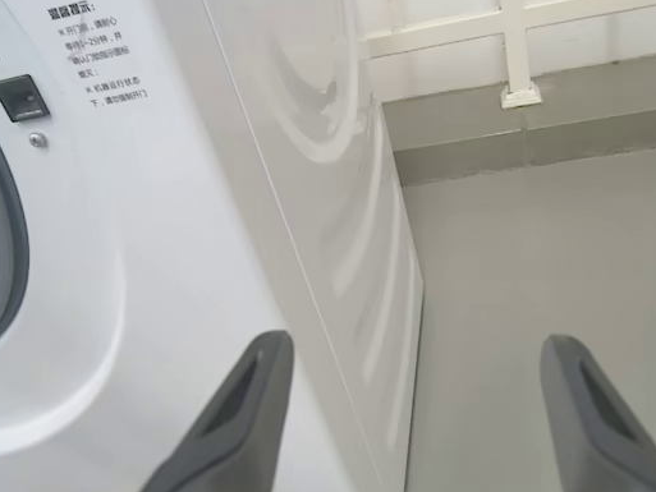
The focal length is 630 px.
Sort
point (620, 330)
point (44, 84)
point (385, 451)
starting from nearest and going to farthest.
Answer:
point (44, 84)
point (385, 451)
point (620, 330)

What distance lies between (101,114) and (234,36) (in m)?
0.081

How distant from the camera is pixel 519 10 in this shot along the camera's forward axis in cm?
97.1

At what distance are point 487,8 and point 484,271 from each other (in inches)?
18.48

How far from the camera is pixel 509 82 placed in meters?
1.025

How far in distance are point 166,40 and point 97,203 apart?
10.4 centimetres

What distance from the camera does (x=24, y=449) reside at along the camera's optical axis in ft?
1.549

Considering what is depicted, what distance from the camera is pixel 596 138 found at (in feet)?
3.193

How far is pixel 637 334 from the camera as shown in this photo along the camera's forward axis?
0.665 m

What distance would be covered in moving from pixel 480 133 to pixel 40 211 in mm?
778

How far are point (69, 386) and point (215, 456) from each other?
407 millimetres

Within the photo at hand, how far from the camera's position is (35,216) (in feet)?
1.217

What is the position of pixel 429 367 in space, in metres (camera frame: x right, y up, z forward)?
(0.118, -0.142, 0.720)

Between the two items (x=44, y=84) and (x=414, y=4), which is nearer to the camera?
(x=44, y=84)

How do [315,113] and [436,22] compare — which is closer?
[315,113]

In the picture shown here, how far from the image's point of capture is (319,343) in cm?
40.9

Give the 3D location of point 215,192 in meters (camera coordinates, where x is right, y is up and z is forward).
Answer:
(-0.054, 0.026, 0.320)

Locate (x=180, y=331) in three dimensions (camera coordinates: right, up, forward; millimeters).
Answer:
(-84, -51, 378)

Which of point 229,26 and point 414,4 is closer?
point 229,26

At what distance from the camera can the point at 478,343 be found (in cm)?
72.8

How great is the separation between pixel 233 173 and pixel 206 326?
98 mm

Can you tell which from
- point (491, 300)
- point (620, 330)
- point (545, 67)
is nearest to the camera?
point (620, 330)

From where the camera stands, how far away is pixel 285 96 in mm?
405
